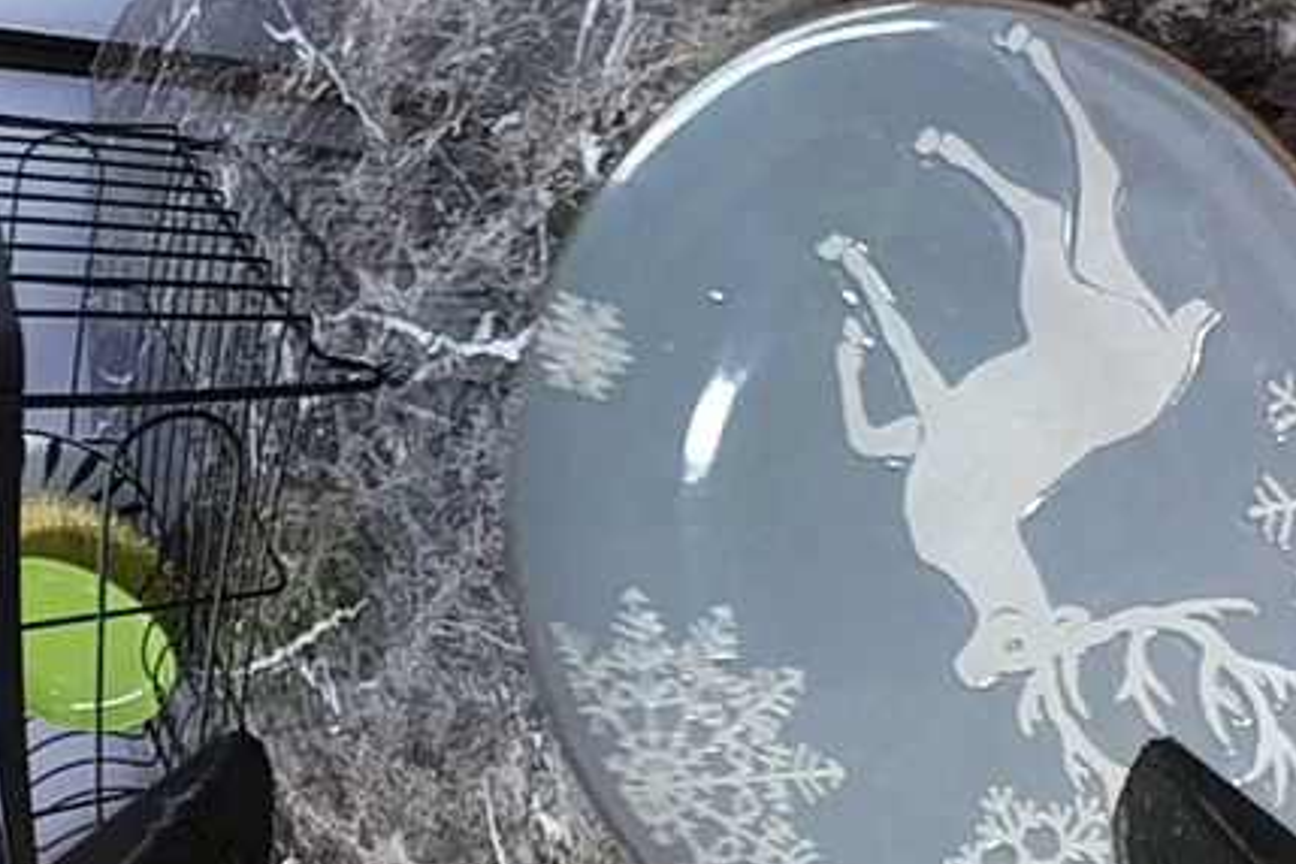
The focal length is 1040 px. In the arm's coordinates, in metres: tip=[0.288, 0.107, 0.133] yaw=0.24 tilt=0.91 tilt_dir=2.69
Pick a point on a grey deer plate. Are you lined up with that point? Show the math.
Grey deer plate: at (968, 457)
Where the gripper would land, going straight down: (1136, 597)
Offset right in the image ≈ -0.037 m
Offset up in the image ≈ 0.026 m
Image right, in the arm's axes = (cos(yaw), sin(yaw)) = (cos(0.24), sin(0.24)) = (0.971, 0.238)
Image up, in the arm's axes = (-sin(yaw), cos(yaw)) = (-0.238, 0.971)
Move = offset right × image right + offset up × image up = -0.037 × (0.971, 0.238) + 0.026 × (-0.238, 0.971) = (-0.042, 0.016) m
Target = tip + move = (0.288, 0.107) + (-0.042, 0.016) = (0.246, 0.123) m
Distance to move = √((-0.042)² + 0.016²) = 0.045 m
Lined up (within 0.02 m)? 0.045 ≥ 0.02, so no
